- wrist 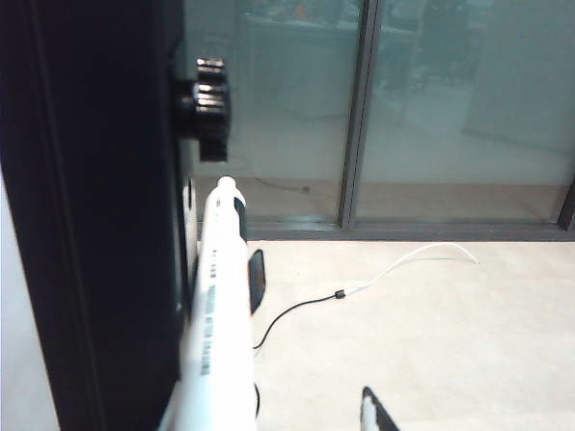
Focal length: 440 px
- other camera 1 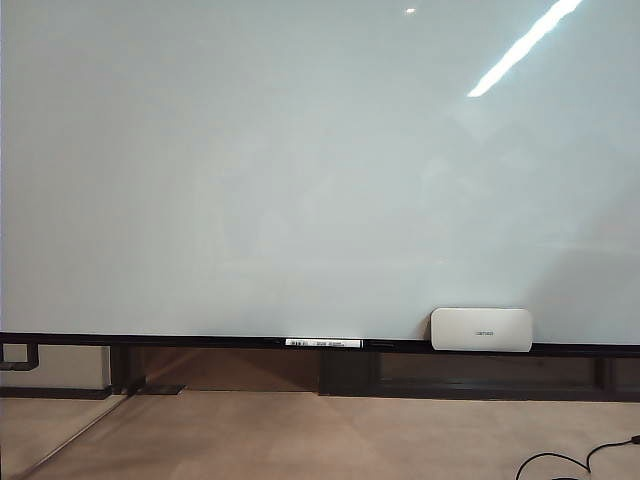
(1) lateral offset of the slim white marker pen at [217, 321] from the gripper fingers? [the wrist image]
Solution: Maybe 0.6 inches to the left.
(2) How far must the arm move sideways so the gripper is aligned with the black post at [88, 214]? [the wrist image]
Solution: Roughly 1.5 inches to the left.
